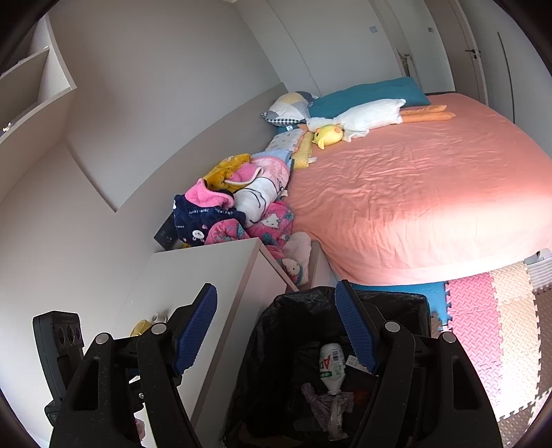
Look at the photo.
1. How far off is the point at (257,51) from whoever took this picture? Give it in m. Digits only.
1.76
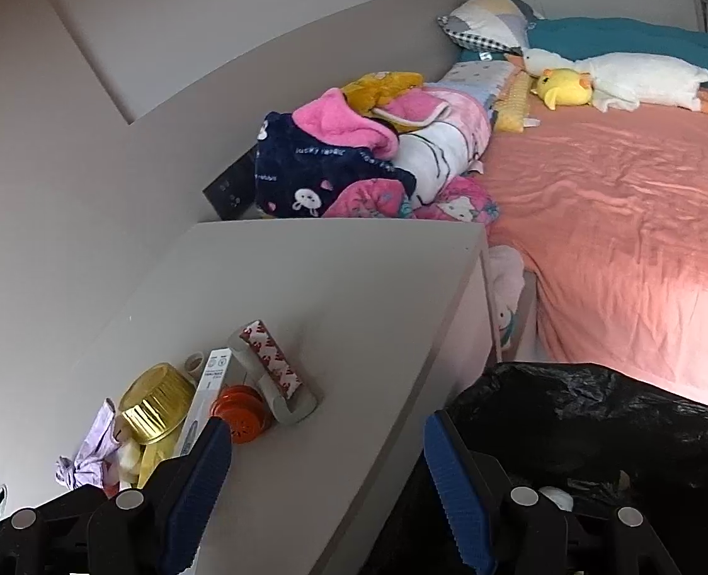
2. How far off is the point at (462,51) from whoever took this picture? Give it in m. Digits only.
1.53
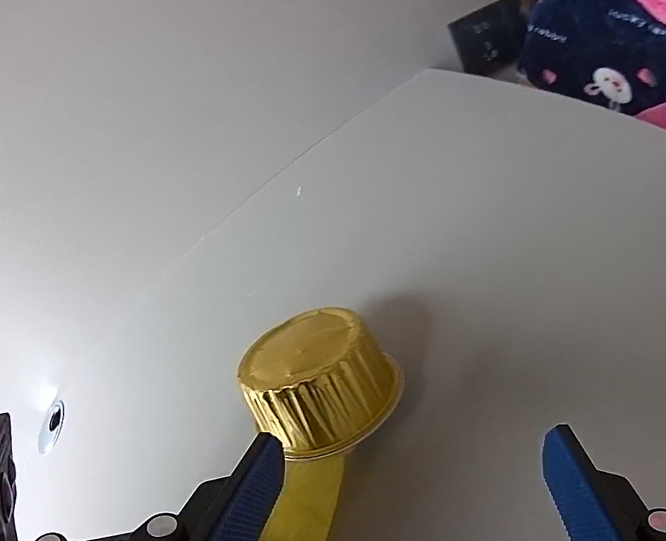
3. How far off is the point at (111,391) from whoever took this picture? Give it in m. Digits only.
0.36
